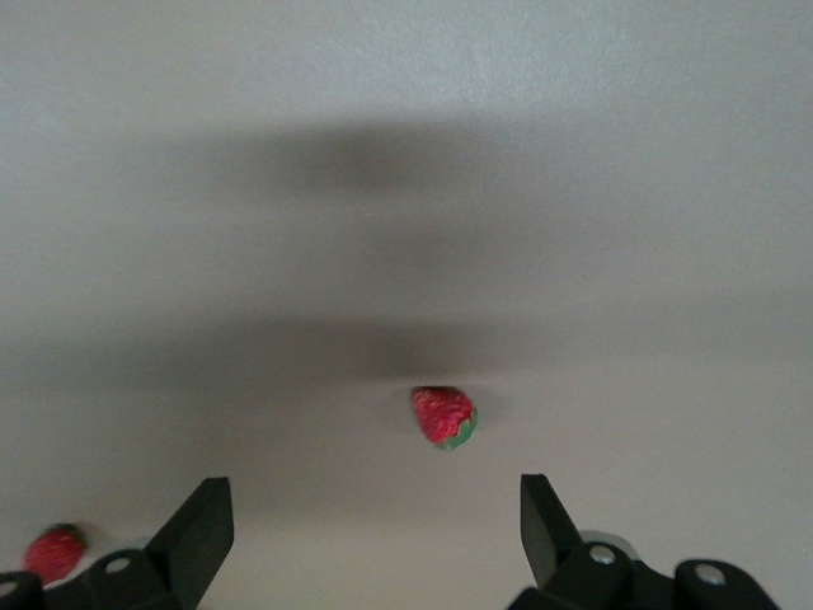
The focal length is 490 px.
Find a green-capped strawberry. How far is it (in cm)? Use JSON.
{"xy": [443, 414], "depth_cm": 27.5}
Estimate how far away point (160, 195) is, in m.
0.251
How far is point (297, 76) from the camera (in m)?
0.229
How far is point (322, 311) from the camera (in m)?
0.273
